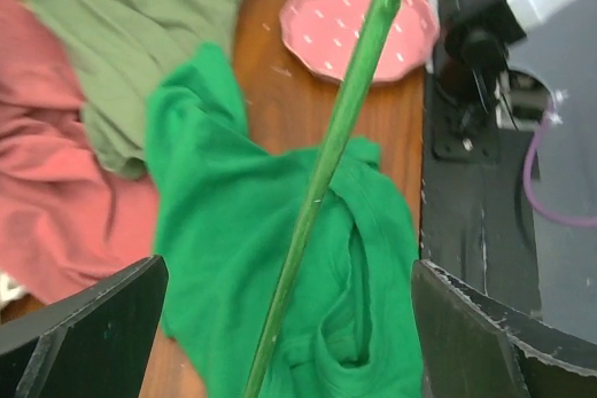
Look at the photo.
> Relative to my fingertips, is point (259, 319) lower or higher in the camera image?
Point (259, 319) is lower in the camera image.
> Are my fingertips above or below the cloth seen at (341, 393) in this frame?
In the frame, the fingertips are above the cloth seen at (341, 393).
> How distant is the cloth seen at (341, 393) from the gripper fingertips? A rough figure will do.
My estimate: 23 cm.
